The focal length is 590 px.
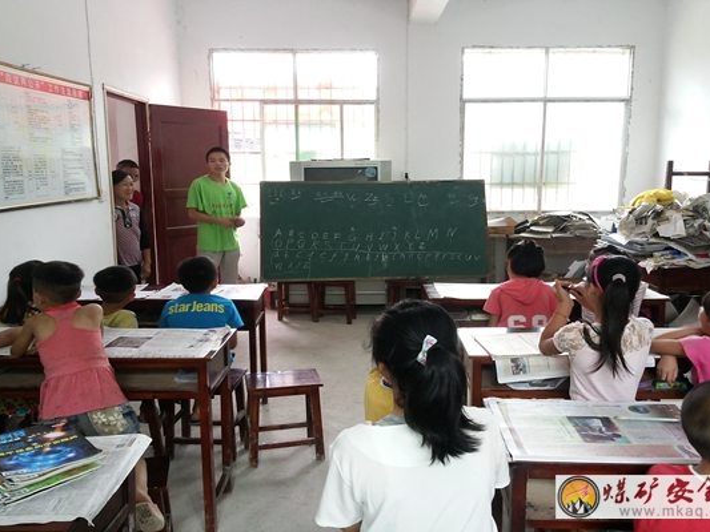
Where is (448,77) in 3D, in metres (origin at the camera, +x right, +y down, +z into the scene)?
(0.93, -1.88, 5.91)

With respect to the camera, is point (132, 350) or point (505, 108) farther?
point (505, 108)

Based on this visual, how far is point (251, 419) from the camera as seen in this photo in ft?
8.57

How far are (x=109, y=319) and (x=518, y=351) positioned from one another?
1618 millimetres

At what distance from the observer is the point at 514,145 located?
6103mm

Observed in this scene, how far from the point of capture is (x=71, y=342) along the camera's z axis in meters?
1.87

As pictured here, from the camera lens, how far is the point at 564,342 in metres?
1.76

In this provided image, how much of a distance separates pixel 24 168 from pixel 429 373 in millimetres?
2942

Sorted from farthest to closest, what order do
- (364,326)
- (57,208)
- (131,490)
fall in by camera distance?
(364,326), (57,208), (131,490)

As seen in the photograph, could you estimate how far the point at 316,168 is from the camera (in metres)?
5.43

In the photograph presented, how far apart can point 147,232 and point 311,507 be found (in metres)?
2.88

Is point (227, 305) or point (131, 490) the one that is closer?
point (131, 490)

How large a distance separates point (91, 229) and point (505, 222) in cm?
337

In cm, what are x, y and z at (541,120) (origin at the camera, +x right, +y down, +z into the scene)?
(191, -149, 603)

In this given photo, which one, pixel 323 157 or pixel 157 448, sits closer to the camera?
pixel 157 448

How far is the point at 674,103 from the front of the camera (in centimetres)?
561

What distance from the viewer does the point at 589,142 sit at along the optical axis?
607 centimetres

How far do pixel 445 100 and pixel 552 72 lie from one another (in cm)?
111

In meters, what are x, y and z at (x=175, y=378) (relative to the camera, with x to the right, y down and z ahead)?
(-0.63, 0.40, 2.11)

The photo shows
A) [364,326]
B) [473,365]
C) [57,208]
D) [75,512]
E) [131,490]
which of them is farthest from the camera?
[364,326]

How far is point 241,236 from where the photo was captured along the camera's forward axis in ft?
20.1

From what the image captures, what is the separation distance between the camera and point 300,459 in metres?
2.72

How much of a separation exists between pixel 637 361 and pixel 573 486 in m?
0.59
